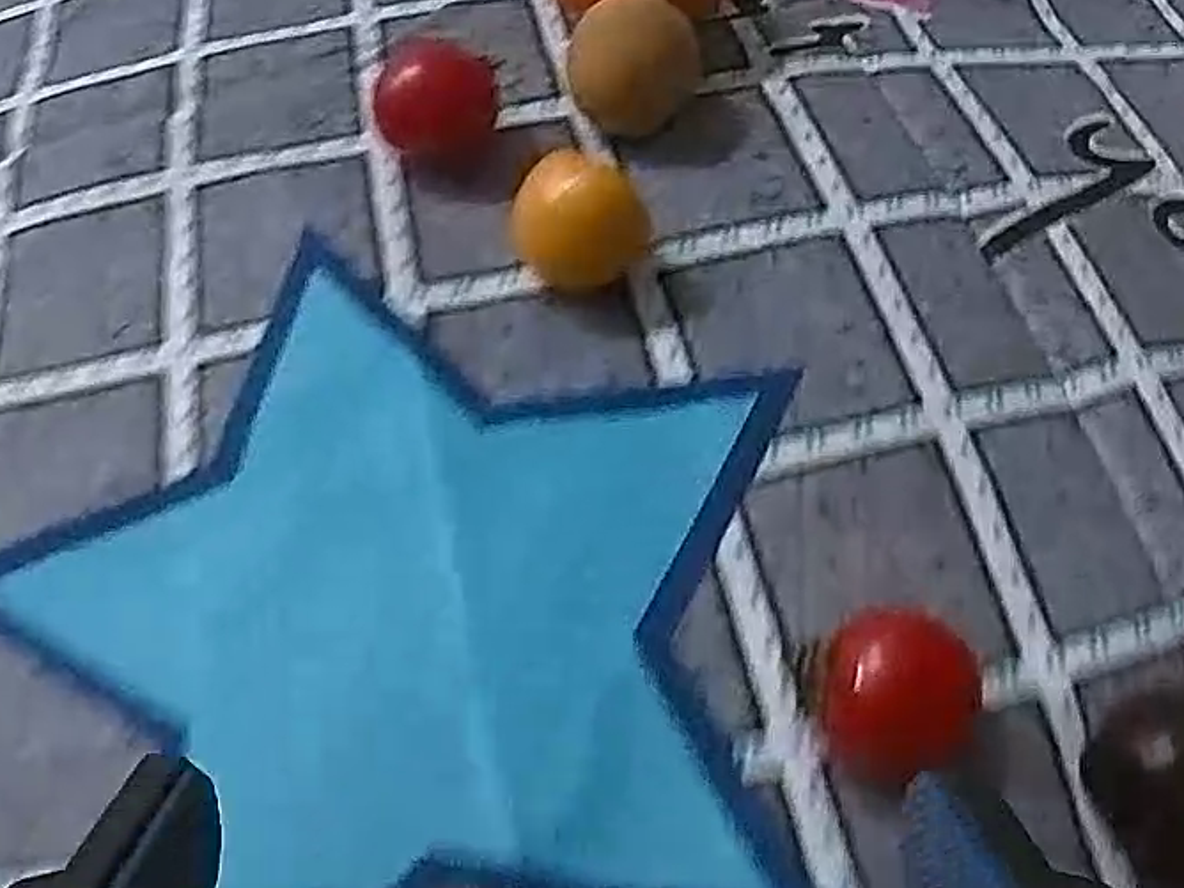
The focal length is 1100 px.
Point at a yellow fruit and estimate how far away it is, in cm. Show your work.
Pixel: (582, 220)
Opposite edges: (544, 157), (610, 290)
Apparent size = √((610 - 544)² + (290 - 157)²) = 148 px
Real size ≈ 2.4 cm
Distance from the camera = focal length × real size / apparent size = 1100 × 2.4 / 148 = 17.8 cm
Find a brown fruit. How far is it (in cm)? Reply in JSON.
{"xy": [631, 59], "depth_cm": 18.4}
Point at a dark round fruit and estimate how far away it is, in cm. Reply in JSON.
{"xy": [1174, 771], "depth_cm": 11.4}
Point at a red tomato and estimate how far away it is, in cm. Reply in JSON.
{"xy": [894, 695], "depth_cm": 12.5}
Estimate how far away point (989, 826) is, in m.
0.099
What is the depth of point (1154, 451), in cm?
15.9
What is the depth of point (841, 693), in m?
0.127
